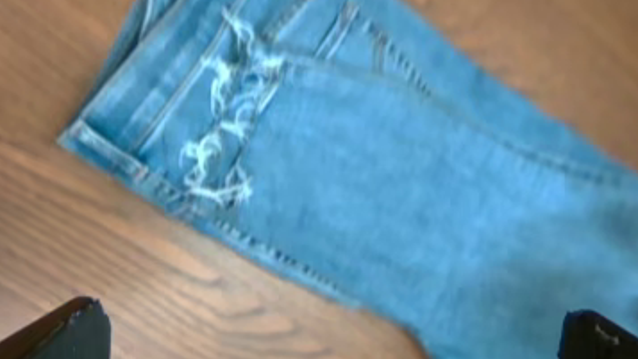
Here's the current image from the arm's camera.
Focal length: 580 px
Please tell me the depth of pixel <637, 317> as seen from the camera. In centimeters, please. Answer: 52.6 centimeters
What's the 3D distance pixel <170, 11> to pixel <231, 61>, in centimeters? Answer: 5.5 centimeters
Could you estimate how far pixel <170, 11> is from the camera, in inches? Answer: 16.0 inches
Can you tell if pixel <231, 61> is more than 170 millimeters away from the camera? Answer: yes
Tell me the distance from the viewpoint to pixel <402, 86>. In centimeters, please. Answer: 47.2 centimeters
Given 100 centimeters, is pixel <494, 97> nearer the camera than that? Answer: yes
